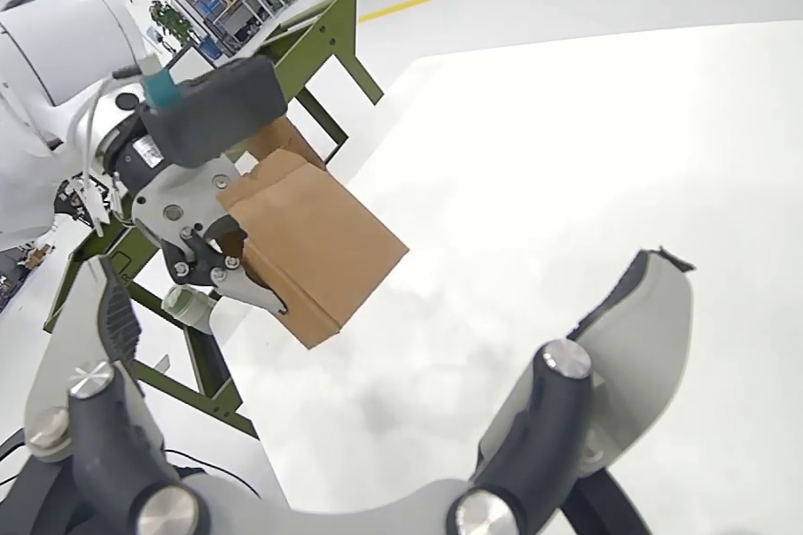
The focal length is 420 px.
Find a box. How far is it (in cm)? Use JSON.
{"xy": [317, 246], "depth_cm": 26.8}
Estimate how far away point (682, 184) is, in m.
0.308
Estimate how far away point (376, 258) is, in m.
0.278
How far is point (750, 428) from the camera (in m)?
0.208
